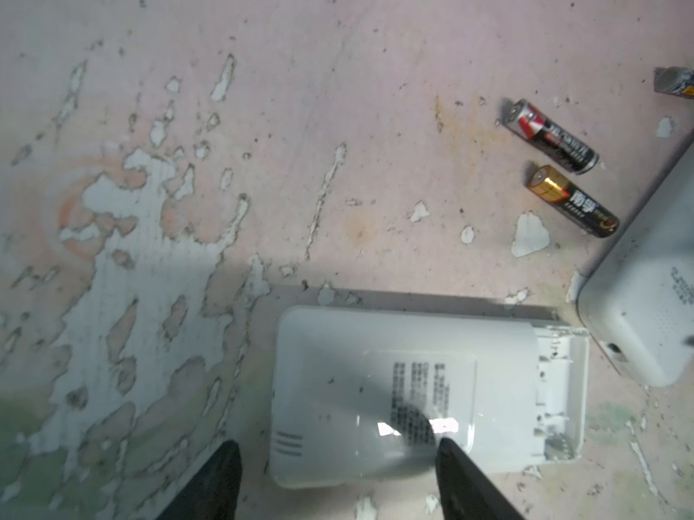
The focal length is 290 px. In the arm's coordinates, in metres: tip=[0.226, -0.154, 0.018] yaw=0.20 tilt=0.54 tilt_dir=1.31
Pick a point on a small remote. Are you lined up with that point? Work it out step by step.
Small remote: at (403, 382)
Going straight down, the gripper lands at: (332, 453)
Error right in the picture ≈ 0.022 m
Error up in the picture ≈ 0.020 m
Picture right, in the arm's axes = (cos(yaw), sin(yaw)) = (cos(0.20), sin(0.20)) = (0.980, 0.199)
Picture up, in the arm's axes = (-sin(yaw), cos(yaw)) = (-0.199, 0.980)
Move = error right × picture right + error up × picture up = 0.022 × (0.980, 0.199) + 0.020 × (-0.199, 0.980) = (0.018, 0.024) m
Target = tip + move = (0.226, -0.154) + (0.018, 0.024) = (0.244, -0.130) m
Length of the move = √(0.018² + 0.024²) = 0.030 m
Lined up (within 0.02 m)? 0.030 ≥ 0.02, so no
